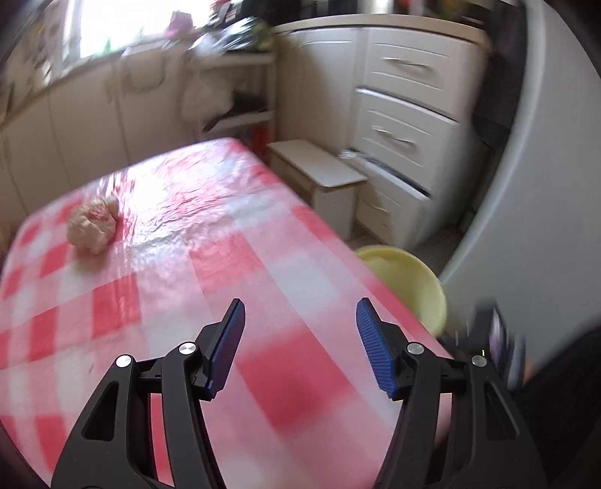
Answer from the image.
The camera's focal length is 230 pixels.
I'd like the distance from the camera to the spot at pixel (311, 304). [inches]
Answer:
Around 6.1in
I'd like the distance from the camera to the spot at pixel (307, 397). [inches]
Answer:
Around 4.3in
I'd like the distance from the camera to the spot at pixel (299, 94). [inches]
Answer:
Around 31.5in
